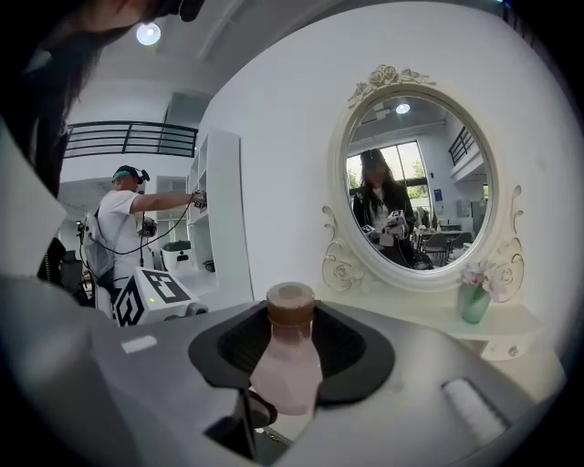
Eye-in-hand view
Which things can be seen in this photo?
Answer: In view are a gripper holding a bottle, an ornate mirror, a vase of flowers, a white shelving unit, a person in a white shirt, and a black railing.
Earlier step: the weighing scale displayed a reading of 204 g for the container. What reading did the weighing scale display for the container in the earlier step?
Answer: The weighing scale displayed a reading of 204 g.
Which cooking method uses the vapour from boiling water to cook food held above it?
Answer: Steaming.
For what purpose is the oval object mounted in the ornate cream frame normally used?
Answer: It is normally used for viewing one's own reflection.
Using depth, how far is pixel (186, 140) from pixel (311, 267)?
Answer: The distance of pixel (186, 140) from pixel (311, 267) is about 374.1 cm.
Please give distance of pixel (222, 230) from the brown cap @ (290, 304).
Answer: Going straight from pixel (222, 230) to the brown cap @ (290, 304) covers 89.2 cm.
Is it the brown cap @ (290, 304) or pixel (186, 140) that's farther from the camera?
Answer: For the brown cap @ (290, 304) versus pixel (186, 140), the deeper object is pixel (186, 140).
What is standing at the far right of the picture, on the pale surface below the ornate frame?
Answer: It is a green vase holding pale flowers.
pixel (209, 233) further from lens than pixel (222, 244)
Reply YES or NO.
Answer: YES
